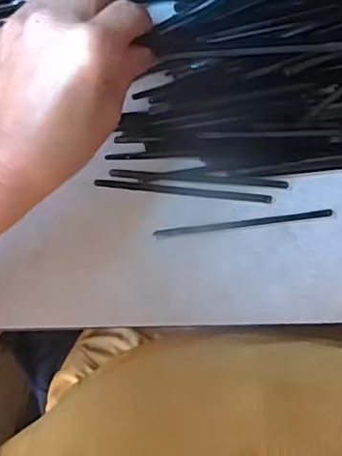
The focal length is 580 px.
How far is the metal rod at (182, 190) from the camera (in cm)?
32.5
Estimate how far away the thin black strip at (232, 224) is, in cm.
32.8
